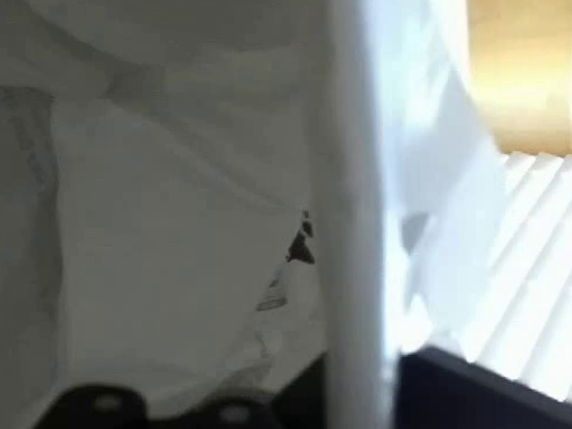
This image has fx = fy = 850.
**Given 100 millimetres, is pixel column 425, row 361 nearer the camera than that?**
No.

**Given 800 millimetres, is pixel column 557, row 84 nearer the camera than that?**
No.

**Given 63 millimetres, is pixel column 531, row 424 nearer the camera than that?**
No.

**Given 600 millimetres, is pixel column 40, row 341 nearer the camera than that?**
Yes.

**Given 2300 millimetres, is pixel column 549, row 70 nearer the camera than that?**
Yes.

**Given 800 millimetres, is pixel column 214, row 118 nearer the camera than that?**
Yes.

